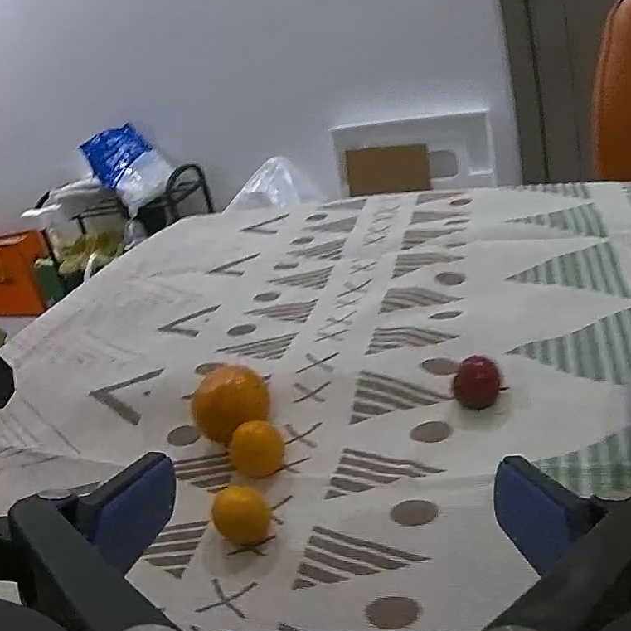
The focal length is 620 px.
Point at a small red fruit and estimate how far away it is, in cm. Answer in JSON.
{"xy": [478, 382], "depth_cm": 27.7}
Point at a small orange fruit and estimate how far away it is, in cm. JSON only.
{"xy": [239, 513], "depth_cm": 23.4}
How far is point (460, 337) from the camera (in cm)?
33.1
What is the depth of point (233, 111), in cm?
187.4
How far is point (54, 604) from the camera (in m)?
0.066
